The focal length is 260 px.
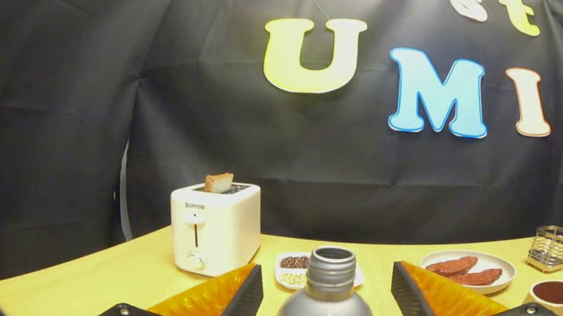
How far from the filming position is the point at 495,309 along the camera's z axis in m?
0.062

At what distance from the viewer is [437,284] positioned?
99 millimetres

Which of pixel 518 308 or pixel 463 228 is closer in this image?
pixel 518 308

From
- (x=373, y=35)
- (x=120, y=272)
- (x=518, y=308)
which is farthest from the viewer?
(x=373, y=35)

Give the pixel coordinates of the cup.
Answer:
(558,294)

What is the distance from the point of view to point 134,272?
36.7cm

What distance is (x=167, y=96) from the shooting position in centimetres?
80.3

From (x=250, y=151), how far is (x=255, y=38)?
1.370 ft

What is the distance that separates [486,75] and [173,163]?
1.038 metres

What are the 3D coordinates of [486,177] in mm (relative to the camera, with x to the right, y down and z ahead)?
(577, 61, 583)

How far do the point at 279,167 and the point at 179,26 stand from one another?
0.739m

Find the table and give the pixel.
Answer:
(71,294)

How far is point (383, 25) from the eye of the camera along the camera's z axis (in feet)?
2.275

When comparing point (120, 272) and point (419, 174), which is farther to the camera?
point (419, 174)

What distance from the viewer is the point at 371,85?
0.674 m

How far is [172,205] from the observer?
1.302 ft

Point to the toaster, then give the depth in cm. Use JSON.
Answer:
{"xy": [214, 227], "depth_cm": 38.1}

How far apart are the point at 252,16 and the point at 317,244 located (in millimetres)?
842

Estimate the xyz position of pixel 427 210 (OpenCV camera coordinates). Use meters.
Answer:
(0.384, 0.162, 0.614)

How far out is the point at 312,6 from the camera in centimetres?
75.1
